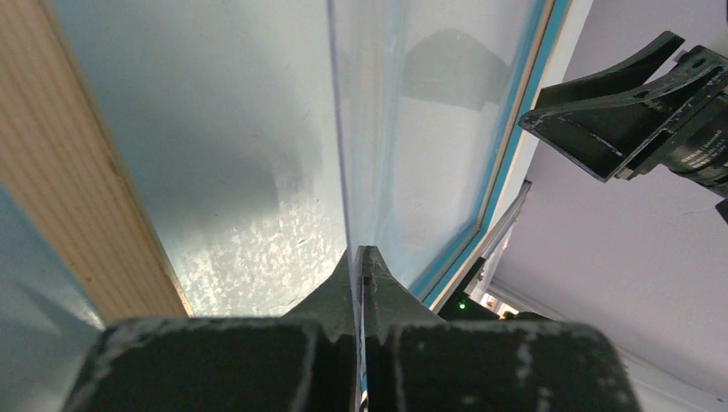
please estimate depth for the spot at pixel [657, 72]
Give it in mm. 301 mm.
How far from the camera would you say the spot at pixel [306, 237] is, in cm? 15.6 cm.
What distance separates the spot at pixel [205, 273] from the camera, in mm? 117 mm.
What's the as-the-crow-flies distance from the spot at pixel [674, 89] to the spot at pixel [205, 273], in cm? 30.0 cm.
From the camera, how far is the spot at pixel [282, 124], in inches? 4.6 in.
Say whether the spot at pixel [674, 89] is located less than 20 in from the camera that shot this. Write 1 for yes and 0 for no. 1
